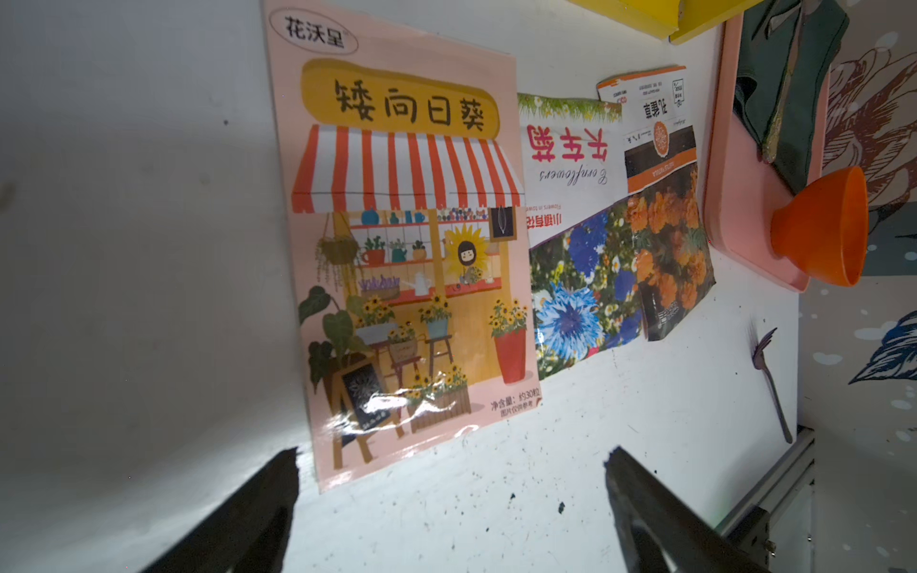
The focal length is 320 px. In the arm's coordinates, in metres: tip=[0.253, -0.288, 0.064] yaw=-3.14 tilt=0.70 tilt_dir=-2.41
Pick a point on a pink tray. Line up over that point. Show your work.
Pink tray: pixel (746, 189)
Spot straight below the gripper: (389, 402)
Gap right in the picture: about 0.369 m
Gap up in the picture: about 0.129 m
Picture right, in the arm's axes = (cos(yaw), sin(yaw)) = (cos(-3.14), sin(-3.14)) = (-1.000, -0.002)
Picture up, in the arm's axes = (-sin(yaw), cos(yaw)) = (0.002, -1.000)
Move = gap right * picture right + gap up * picture up = 0.369 * (-1.000, -0.002) + 0.129 * (0.002, -1.000) = (-0.369, -0.130) m
Goal = tip + move = (0.253, -0.288) + (-0.369, -0.130) = (-0.116, -0.418) m
Length of the move = sqrt((-0.369)^2 + (-0.130)^2) = 0.391 m
Lined up before moving (within 0.02 m)? 0.391 >= 0.02, so no
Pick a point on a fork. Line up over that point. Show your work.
Fork: pixel (765, 341)
Spot straight below the gripper: (389, 402)
Gap right in the picture: about 0.406 m
Gap up in the picture: about -0.015 m, ignoring height (the point only appears above the landing spot because of the viewpoint)
Picture right, in the arm's axes = (cos(yaw), sin(yaw)) = (cos(-3.14), sin(-3.14)) = (-1.000, -0.002)
Picture up, in the arm's axes = (-sin(yaw), cos(yaw)) = (0.002, -1.000)
Move = gap right * picture right + gap up * picture up = 0.406 * (-1.000, -0.002) + (-0.015) * (0.002, -1.000) = (-0.406, 0.014) m
Goal = tip + move = (0.253, -0.288) + (-0.406, 0.014) = (-0.153, -0.274) m
Length of the move = sqrt((-0.406)^2 + 0.014^2) = 0.406 m
Lined up before moving (within 0.02 m)? 0.406 >= 0.02, so no
